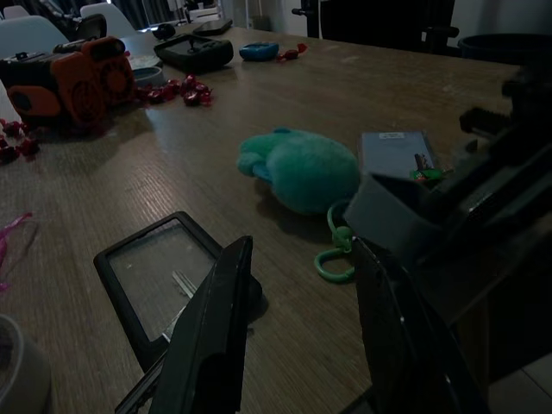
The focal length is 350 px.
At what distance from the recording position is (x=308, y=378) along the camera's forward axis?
0.506 feet

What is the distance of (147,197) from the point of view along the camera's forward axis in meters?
0.293

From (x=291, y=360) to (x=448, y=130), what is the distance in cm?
26.9

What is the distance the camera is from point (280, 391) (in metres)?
0.151

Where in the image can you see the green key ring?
(334, 254)

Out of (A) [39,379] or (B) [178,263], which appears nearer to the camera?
(A) [39,379]

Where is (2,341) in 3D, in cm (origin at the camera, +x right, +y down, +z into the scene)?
(-14.8, 7.3, 18.4)

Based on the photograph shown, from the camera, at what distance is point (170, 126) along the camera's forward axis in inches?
16.42

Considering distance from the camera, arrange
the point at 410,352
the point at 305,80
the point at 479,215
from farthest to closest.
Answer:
the point at 305,80
the point at 479,215
the point at 410,352

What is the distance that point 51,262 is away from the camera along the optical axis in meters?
0.240

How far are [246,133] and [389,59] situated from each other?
315mm

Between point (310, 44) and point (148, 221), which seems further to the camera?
point (310, 44)

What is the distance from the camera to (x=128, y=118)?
45.7 cm

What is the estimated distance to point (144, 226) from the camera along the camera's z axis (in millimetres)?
260

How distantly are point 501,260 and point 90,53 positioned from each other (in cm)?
50.5

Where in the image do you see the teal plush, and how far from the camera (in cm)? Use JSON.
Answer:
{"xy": [303, 170], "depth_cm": 22.1}

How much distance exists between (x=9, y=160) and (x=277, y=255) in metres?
0.362

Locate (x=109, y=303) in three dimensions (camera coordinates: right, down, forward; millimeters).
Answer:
(-100, 57, 204)

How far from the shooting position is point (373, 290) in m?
0.090
